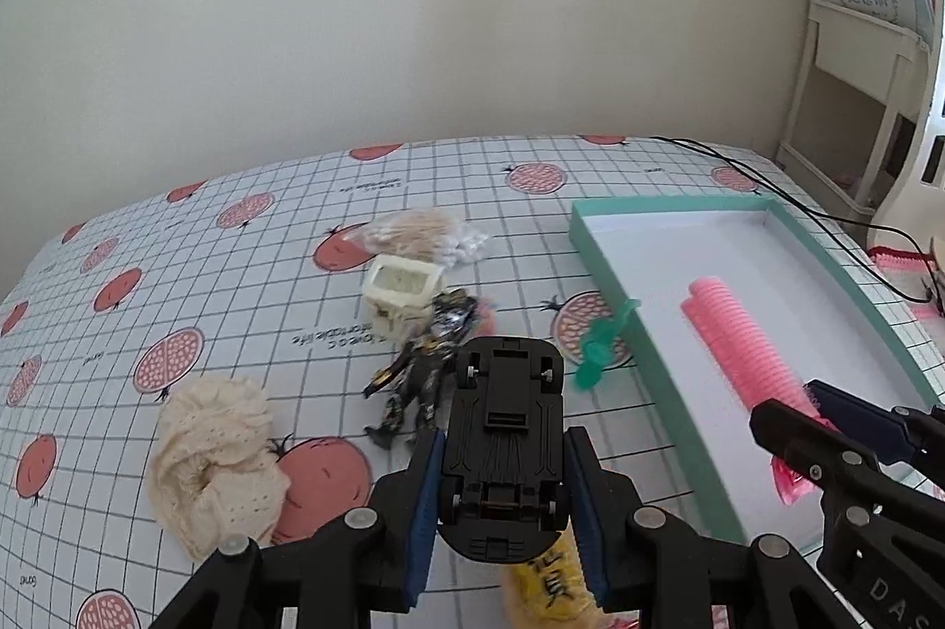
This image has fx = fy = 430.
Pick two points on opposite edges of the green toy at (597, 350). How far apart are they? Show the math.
Real span ≈ 5.0 cm
Edge pixels: (581, 390), (613, 313)
Span in the image = √((613 - 581)² + (390 - 313)²) = 83 px
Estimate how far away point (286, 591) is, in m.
0.063
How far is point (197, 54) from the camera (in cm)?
38.6
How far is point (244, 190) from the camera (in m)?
0.441
